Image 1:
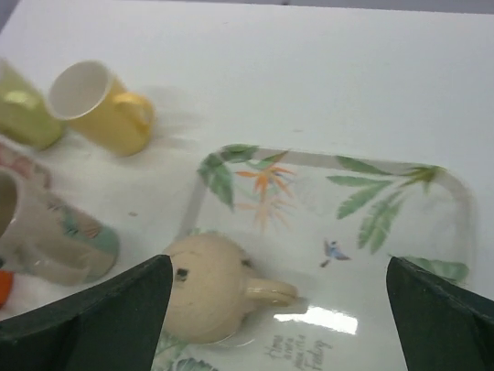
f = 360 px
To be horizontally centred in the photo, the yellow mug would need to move right.
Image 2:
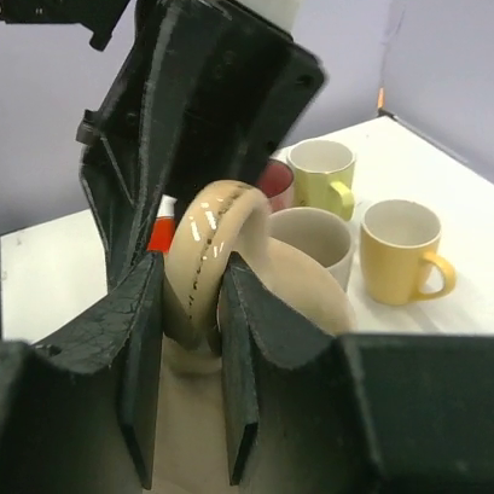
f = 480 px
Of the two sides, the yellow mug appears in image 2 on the right.
